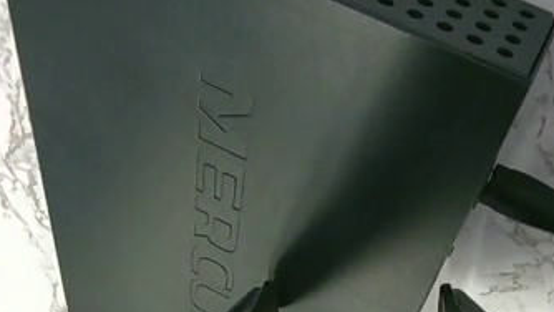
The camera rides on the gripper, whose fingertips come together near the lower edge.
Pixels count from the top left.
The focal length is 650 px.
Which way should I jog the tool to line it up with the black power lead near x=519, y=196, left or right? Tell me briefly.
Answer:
Right, no doubt.
